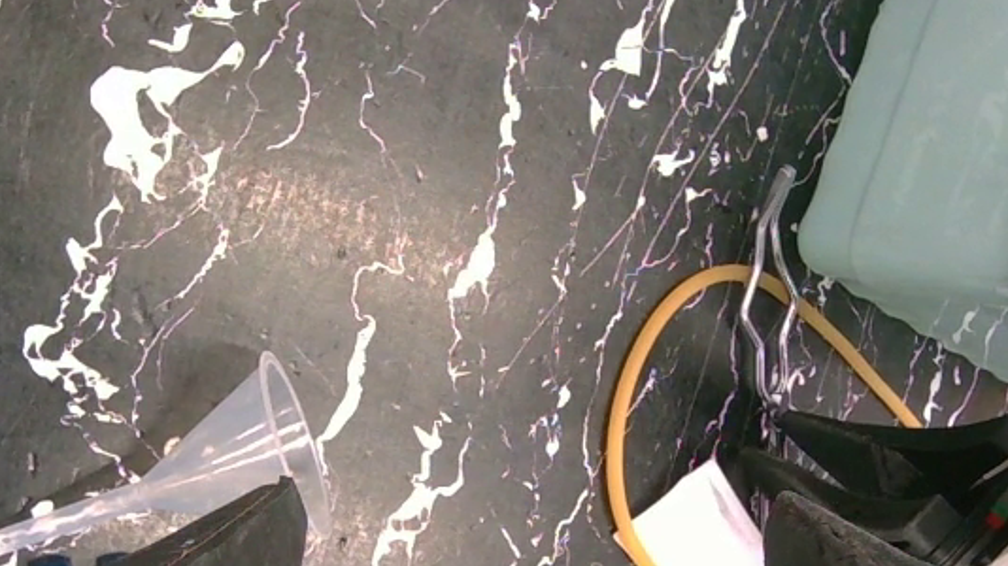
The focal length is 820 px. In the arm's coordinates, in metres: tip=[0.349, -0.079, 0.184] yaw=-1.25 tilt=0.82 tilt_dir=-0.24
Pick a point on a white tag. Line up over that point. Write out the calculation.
White tag: at (697, 529)
Spot straight below the gripper: (297, 368)
Gap right in the picture ≈ 0.185 m
Gap up in the picture ≈ -0.092 m
Picture right, in the arm's axes = (cos(yaw), sin(yaw)) = (cos(-1.25), sin(-1.25)) = (0.315, -0.949)
Picture up, in the arm's axes = (-sin(yaw), cos(yaw)) = (0.949, 0.315)
Move = gap right * picture right + gap up * picture up = 0.185 * (0.315, -0.949) + (-0.092) * (0.949, 0.315) = (-0.029, -0.205) m
Goal = tip + move = (0.349, -0.079) + (-0.029, -0.205) = (0.320, -0.284) m
Distance to move = sqrt((-0.029)^2 + (-0.205)^2) = 0.207 m
Lined up before the move (within 0.02 m)? 0.207 >= 0.02, so no
